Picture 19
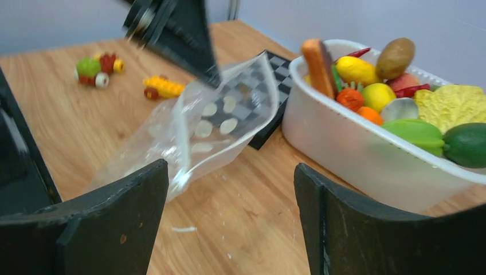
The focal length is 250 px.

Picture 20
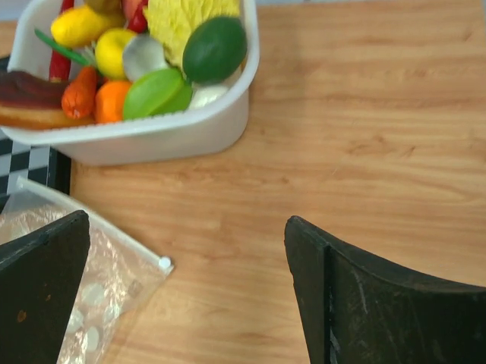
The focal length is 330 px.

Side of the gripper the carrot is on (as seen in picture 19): right
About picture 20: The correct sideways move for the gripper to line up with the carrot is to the left.
